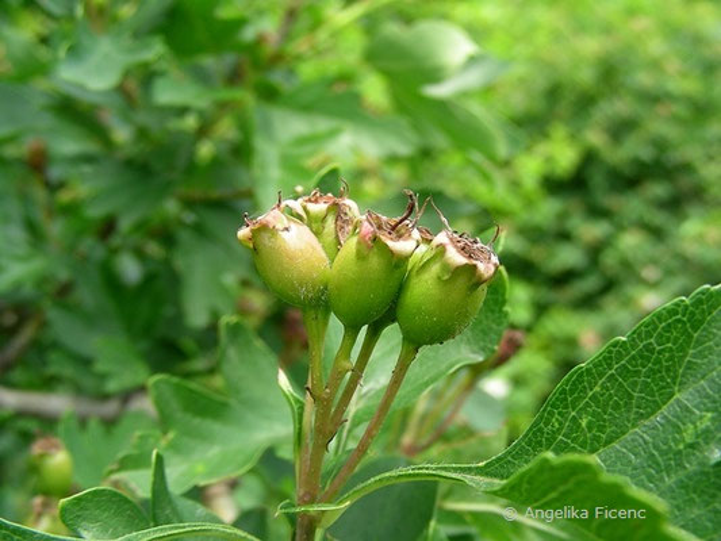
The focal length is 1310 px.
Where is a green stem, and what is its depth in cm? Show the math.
Pixel: (326, 409)
Edges: (311, 499), (348, 329)
Span in pixels = sqrt((348 - 311)^2 + (499 - 329)^2) = 174 px
Physical span ≈ 1.5 cm
Depth = focal length * physical span / span in pixels = 1310 * 1.5 / 174 = 11.3 cm
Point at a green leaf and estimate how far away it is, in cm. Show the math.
Pixel: (219, 415)
Edges: (142, 491), (269, 349)
Span in pixels = sqrt((269 - 142)^2 + (491 - 349)^2) = 191 px
Physical span ≈ 2.1 cm
Depth = focal length * physical span / span in pixels = 1310 * 2.1 / 191 = 14.4 cm
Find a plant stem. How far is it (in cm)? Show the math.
Pixel: (313, 391)
Edges: (299, 526), (318, 310)
Span in pixels = sqrt((318 - 299)^2 + (526 - 310)^2) = 217 px
Physical span ≈ 1.9 cm
Depth = focal length * physical span / span in pixels = 1310 * 1.9 / 217 = 11.5 cm
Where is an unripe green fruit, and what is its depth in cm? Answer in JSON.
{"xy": [444, 288], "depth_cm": 10.6}
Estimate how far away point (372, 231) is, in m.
0.106
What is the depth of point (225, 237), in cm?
19.4
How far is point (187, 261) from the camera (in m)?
0.193
